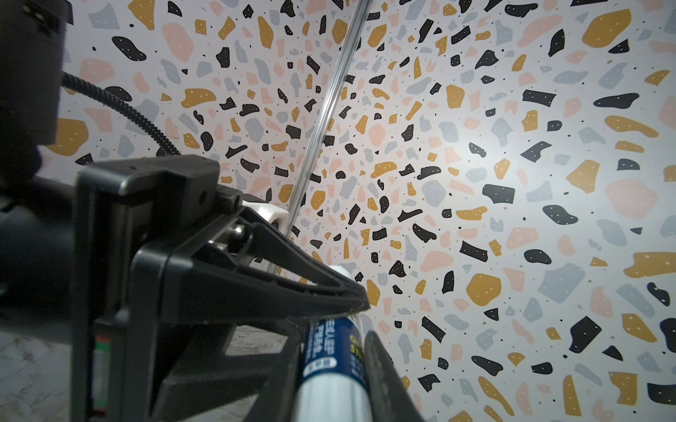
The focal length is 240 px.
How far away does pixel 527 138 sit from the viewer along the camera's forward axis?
48.1cm

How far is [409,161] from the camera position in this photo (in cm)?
62.4

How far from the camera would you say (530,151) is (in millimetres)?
475

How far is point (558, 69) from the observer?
46.8 cm

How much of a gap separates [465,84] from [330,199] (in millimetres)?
453

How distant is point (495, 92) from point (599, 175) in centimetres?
24.4

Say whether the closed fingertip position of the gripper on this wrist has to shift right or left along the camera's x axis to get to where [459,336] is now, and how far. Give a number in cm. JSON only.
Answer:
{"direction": "right", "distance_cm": 27.0}

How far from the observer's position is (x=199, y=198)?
9.8cm

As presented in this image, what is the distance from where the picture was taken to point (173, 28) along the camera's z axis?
0.49 meters

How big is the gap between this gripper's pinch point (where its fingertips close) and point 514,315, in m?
0.52

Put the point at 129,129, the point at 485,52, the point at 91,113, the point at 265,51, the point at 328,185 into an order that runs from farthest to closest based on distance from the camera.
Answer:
1. the point at 328,185
2. the point at 265,51
3. the point at 485,52
4. the point at 129,129
5. the point at 91,113

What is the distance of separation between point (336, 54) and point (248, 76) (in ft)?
1.05

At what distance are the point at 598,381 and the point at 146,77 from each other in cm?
95.2

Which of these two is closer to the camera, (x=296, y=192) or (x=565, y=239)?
(x=565, y=239)

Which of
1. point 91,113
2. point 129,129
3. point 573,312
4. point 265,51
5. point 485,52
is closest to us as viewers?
point 573,312

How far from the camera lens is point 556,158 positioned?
1.479 feet

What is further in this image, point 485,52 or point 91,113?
point 485,52

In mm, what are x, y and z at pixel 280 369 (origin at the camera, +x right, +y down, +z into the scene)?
(-16, 45, 71)

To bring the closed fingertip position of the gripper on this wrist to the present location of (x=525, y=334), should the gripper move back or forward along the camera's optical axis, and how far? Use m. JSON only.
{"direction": "forward", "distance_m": 0.344}

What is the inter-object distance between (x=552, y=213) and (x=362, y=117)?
50.8cm

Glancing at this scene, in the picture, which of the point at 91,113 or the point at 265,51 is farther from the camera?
the point at 265,51

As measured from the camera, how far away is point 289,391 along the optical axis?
6.4 cm

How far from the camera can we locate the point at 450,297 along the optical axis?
0.52 metres

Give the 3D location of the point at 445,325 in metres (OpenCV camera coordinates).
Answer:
(0.247, 0.240, 0.520)

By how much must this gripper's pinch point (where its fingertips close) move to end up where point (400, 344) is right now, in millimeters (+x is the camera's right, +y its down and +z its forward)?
(164, 255, 476)

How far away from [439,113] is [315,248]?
0.50m

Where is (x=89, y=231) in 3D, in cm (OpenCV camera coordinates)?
(-6.8, 0.6, 6.7)
